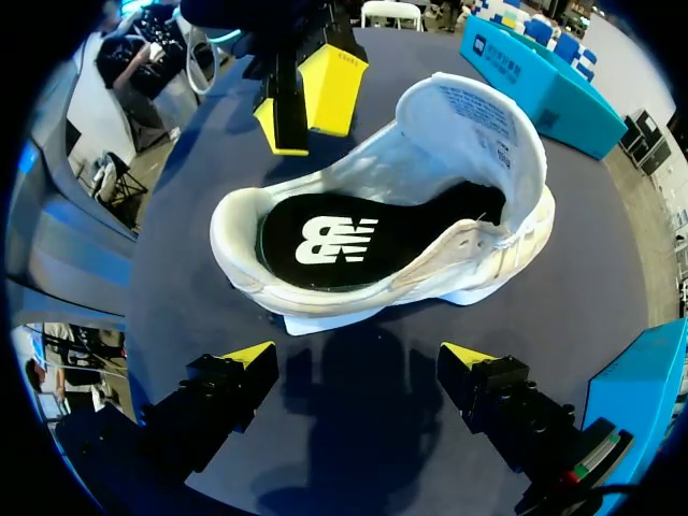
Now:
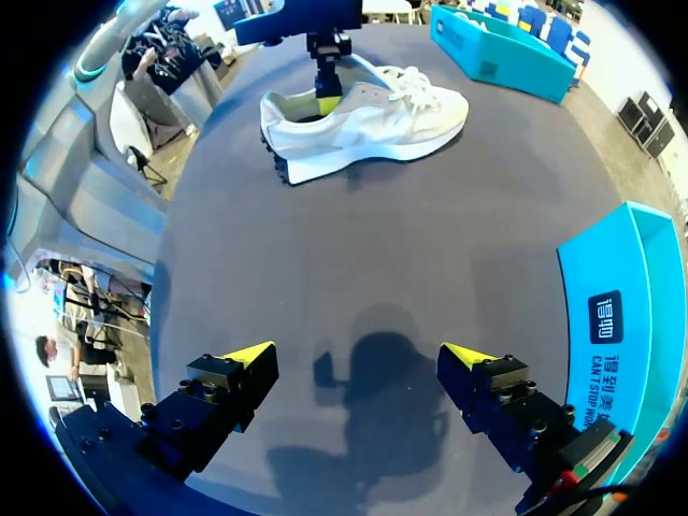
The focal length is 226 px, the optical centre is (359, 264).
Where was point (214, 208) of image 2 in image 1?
[182, 333]
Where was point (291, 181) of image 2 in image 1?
[293, 333]
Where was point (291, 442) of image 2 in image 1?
out of view
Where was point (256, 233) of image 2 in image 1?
hidden
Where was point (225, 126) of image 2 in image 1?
[188, 174]
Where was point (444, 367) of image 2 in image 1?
on the gripper
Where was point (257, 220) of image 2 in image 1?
hidden
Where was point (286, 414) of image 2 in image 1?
out of view
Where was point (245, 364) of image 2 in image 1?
on the gripper
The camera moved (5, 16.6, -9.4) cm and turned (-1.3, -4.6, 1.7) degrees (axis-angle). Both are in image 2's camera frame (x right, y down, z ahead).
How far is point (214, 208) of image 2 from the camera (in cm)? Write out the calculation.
In image 1: (182, 333)
Lens distortion: too large to triangulate
Estimated depth ~ 29.6 cm
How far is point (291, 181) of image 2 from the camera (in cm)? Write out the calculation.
In image 1: (293, 333)
Lens distortion: too large to triangulate
Estimated depth ~ 27.7 cm
